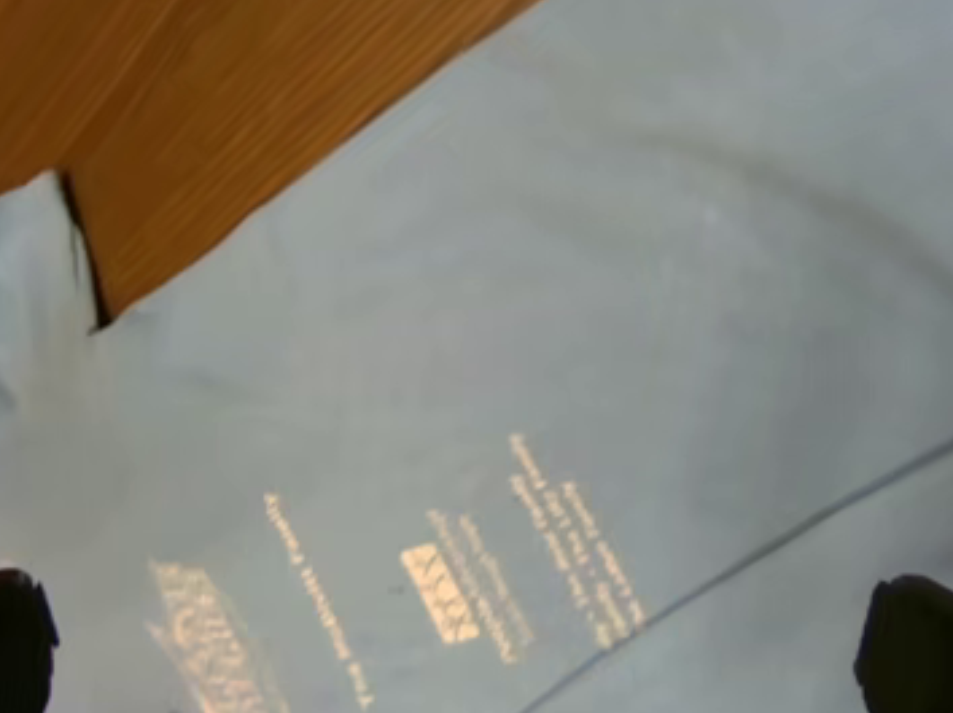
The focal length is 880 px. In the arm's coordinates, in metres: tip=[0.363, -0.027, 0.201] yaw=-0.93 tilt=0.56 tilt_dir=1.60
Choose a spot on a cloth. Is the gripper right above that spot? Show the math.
Cloth: pixel (733, 281)
Going straight down, the gripper lands at: (754, 342)
Offset right in the image ≈ -0.008 m
Offset up in the image ≈ 0.020 m
Image right, in the arm's axes = (cos(yaw), sin(yaw)) = (cos(-0.93), sin(-0.93)) = (0.598, -0.802)
Image up, in the arm's axes = (-sin(yaw), cos(yaw)) = (0.802, 0.598)
Move = offset right · image right + offset up · image up = -0.008 · (0.598, -0.802) + 0.020 · (0.802, 0.598) = (0.011, 0.018) m
Goal = tip + move = (0.363, -0.027) + (0.011, 0.018) = (0.374, -0.009) m
Length of the move = √(0.011² + 0.018²) = 0.021 m
Lined up (within 0.02 m)? 0.021 ≥ 0.02, so no
